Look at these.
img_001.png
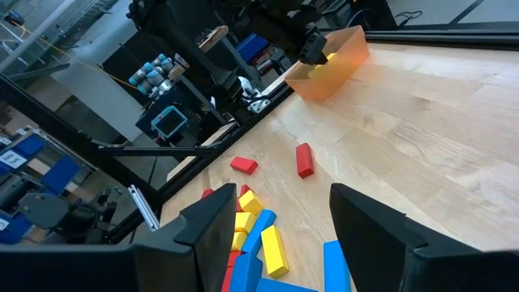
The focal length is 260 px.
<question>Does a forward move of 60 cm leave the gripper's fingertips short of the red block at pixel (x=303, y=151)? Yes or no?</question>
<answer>No.</answer>
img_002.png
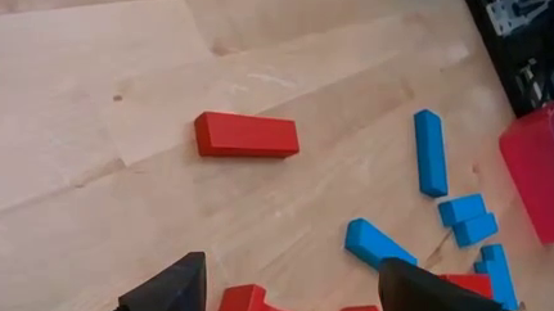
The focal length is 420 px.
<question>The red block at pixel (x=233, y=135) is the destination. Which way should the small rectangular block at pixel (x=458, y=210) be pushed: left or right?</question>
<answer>Left.</answer>
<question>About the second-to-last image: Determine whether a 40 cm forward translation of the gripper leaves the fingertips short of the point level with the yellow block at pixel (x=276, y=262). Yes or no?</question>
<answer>No.</answer>
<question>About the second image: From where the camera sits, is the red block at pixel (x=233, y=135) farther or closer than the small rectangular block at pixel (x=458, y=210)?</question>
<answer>Closer.</answer>
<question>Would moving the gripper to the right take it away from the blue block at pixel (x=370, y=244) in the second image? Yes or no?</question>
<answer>No.</answer>
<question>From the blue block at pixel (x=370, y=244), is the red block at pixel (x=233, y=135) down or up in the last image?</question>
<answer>Up.</answer>
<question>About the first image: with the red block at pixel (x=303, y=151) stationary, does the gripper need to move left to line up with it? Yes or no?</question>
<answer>No.</answer>
